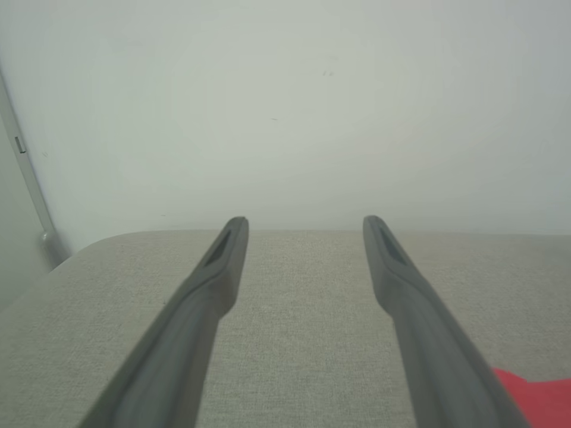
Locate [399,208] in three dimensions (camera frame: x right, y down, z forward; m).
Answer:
(0.274, -0.012, 0.672)

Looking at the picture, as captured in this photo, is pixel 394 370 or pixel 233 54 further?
pixel 233 54

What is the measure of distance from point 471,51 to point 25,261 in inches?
41.40

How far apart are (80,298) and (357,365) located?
1.052ft

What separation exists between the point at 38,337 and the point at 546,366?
485 millimetres

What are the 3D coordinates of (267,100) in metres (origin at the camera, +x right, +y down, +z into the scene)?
(-0.034, -0.232, 0.595)

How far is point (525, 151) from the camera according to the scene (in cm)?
59.3

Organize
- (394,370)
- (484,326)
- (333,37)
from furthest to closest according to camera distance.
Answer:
(333,37) > (484,326) > (394,370)

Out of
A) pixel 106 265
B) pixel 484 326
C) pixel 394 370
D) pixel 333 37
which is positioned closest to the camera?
pixel 394 370

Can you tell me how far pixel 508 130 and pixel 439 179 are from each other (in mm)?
177

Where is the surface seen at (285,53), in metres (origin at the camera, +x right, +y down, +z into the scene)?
(0.000, -0.310, 0.555)

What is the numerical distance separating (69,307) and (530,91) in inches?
33.68

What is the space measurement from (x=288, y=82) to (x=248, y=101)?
3.54 inches

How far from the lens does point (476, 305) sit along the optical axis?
30.6 centimetres

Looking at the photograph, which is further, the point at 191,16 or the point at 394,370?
the point at 191,16

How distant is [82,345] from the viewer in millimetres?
295

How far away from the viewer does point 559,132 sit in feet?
1.864

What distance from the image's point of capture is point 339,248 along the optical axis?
433 mm

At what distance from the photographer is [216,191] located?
2.278 ft

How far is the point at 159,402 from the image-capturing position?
2.14 inches

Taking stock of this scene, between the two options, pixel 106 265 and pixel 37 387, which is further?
pixel 106 265

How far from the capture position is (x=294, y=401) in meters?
0.231

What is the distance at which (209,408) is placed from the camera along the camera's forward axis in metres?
0.232
